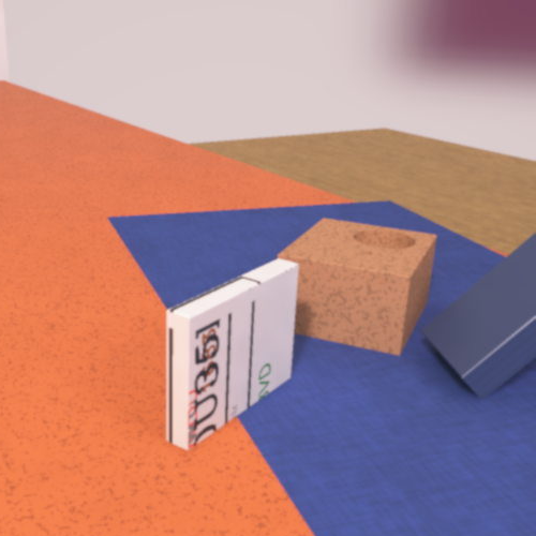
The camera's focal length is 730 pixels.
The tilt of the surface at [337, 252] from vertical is 90°.
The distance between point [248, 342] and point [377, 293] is 9 centimetres.
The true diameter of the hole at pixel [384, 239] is 3 centimetres.
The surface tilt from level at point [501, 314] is 45°.
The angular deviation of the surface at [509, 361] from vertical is 0°.
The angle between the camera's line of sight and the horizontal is 20°.
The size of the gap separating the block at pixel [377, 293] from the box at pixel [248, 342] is 5 centimetres.
